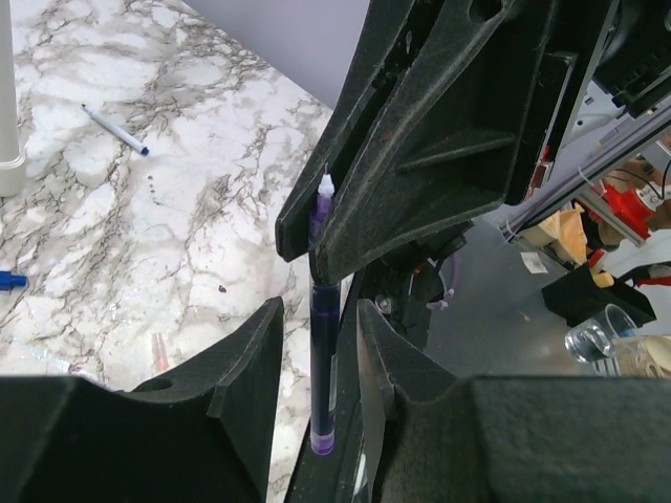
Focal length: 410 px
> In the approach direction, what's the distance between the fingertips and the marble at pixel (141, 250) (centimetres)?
18.8cm
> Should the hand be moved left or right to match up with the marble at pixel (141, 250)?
Left
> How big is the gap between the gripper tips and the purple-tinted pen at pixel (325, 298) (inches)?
0.9in
